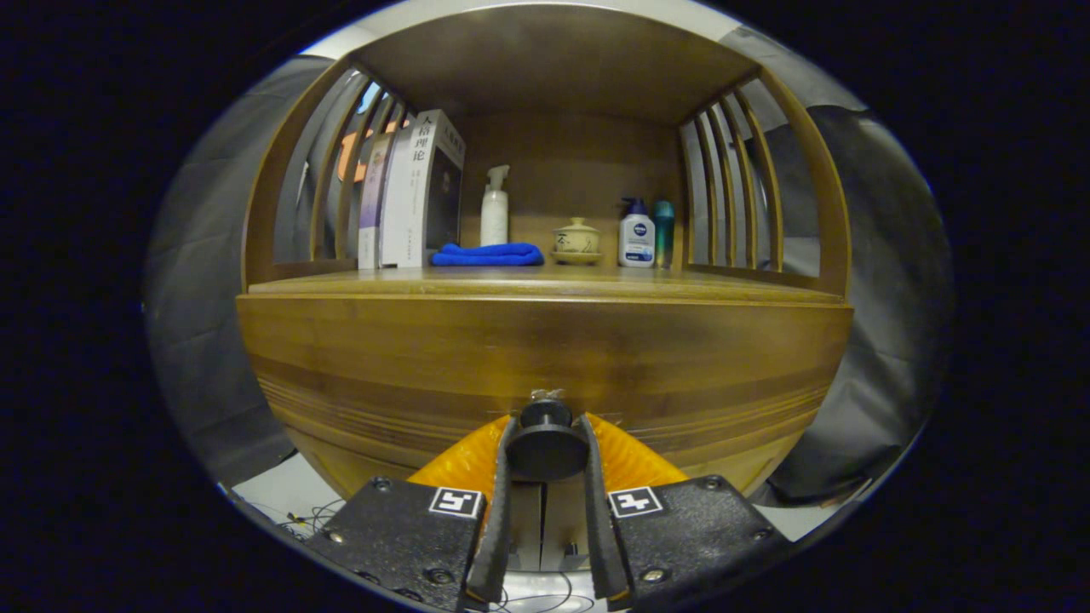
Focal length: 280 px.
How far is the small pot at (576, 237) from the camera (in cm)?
42.6
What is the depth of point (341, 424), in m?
0.144
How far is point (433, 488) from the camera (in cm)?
6.3
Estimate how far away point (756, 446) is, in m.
0.155
